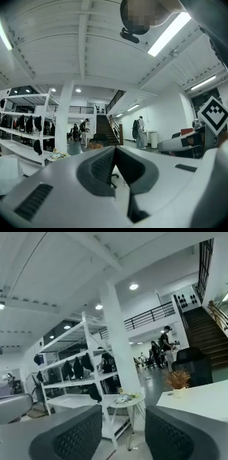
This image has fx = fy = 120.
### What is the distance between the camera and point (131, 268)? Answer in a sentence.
The camera sees point (131, 268) at a depth of 1.76 meters.

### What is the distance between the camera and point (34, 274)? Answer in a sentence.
The camera sees point (34, 274) at a depth of 1.66 meters.

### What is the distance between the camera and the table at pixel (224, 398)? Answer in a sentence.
The camera sees the table at pixel (224, 398) at a depth of 0.60 meters.

